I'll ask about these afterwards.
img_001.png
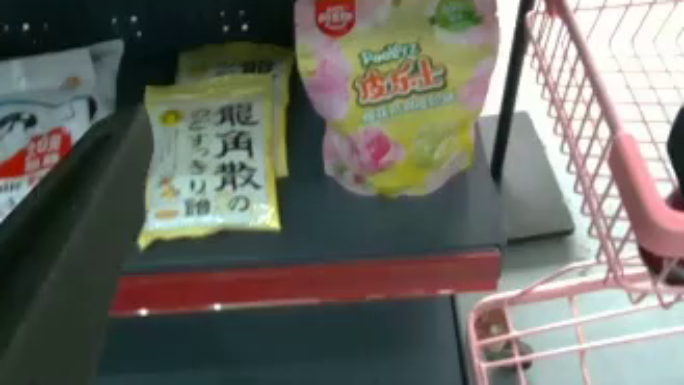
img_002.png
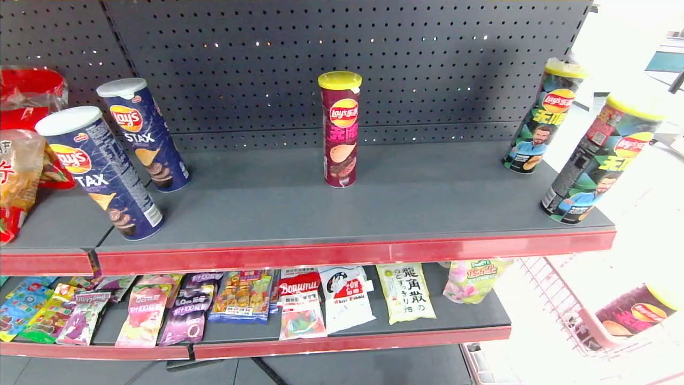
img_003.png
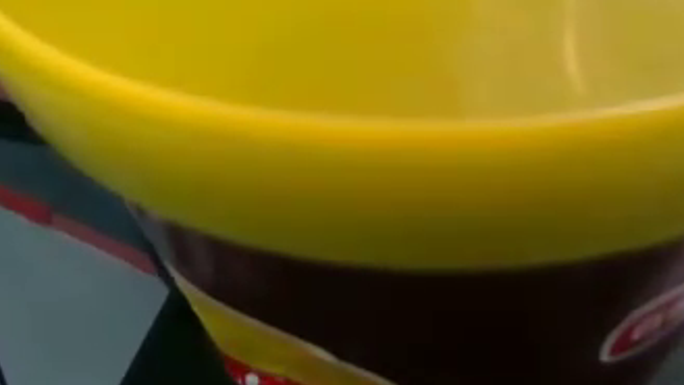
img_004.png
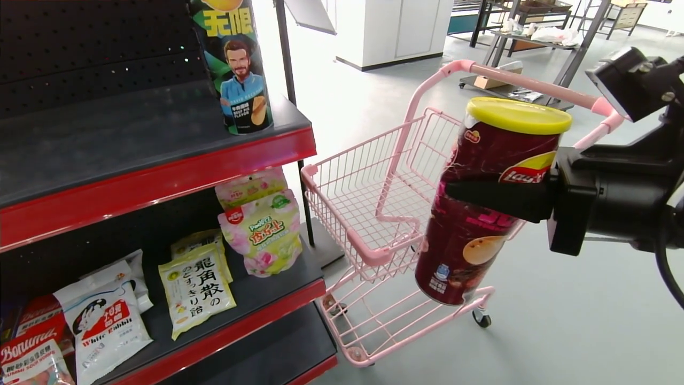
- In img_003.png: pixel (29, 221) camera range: 130.6 cm.
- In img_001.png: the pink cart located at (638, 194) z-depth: 39.7 cm.
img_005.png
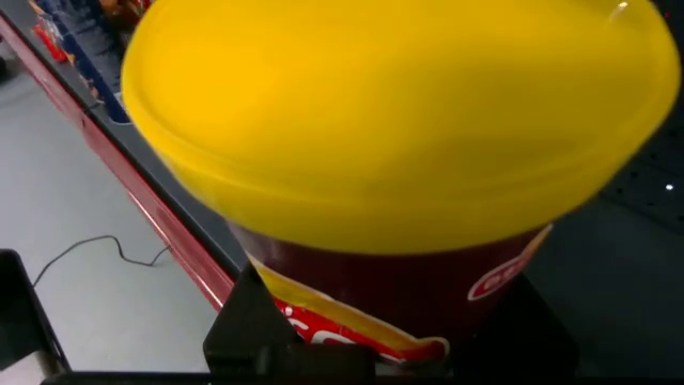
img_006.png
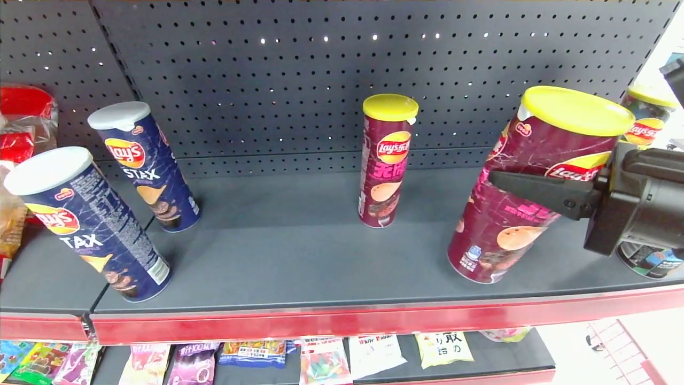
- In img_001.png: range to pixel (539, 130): 137.3 cm.
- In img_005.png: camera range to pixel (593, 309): 24.9 cm.
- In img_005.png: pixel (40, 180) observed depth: 159.0 cm.
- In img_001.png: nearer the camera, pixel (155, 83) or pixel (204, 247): Pixel (204, 247).
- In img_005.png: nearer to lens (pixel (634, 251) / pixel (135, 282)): Pixel (634, 251).
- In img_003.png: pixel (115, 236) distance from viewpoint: 119.2 cm.
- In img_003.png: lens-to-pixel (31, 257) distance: 126.8 cm.
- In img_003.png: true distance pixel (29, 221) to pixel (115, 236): 23.0 cm.
